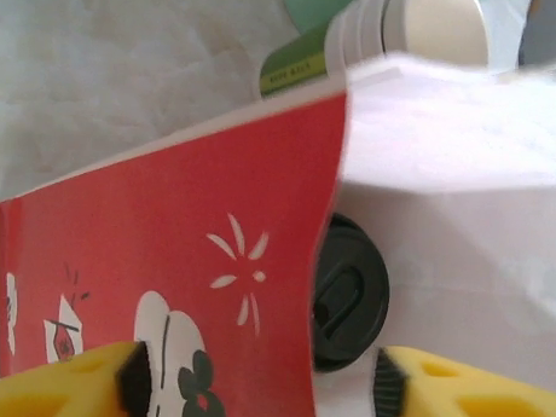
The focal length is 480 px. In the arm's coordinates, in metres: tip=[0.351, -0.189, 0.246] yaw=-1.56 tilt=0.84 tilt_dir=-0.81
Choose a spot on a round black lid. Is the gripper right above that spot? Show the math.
Round black lid: pixel (352, 293)
Where the gripper would land: (7, 274)
Gap right in the picture: about 0.149 m
Gap up in the picture: about -0.008 m
Picture right, in the arm's axes = (cos(yaw), sin(yaw)) = (cos(-1.56), sin(-1.56)) = (0.011, -1.000)
Picture up, in the arm's axes = (-sin(yaw), cos(yaw)) = (1.000, 0.011)
Move = gap right * picture right + gap up * picture up = 0.149 * (0.011, -1.000) + (-0.008) * (1.000, 0.011) = (-0.006, -0.149) m
Goal = tip + move = (0.351, -0.189) + (-0.006, -0.149) = (0.345, -0.338) m
Distance to move = sqrt((-0.006)^2 + (-0.149)^2) = 0.149 m
Lined up (within 0.02 m)? 0.149 >= 0.02, so no
